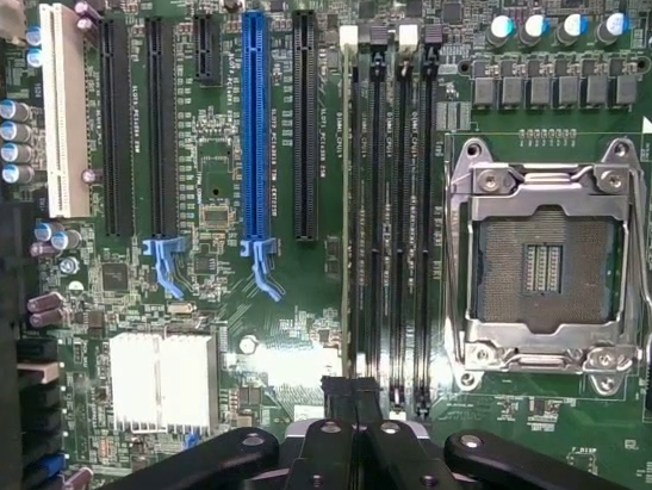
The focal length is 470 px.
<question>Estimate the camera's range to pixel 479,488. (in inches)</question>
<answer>Approx. 3.7in.</answer>
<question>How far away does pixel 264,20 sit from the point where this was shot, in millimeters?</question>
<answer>Approx. 186mm.</answer>
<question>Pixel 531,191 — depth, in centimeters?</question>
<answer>Approx. 17.9cm.</answer>
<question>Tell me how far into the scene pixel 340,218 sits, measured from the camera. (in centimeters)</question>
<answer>Approx. 19.6cm.</answer>
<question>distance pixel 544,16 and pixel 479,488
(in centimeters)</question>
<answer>Approx. 17.1cm.</answer>
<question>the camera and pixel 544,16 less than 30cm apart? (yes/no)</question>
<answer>Yes.</answer>
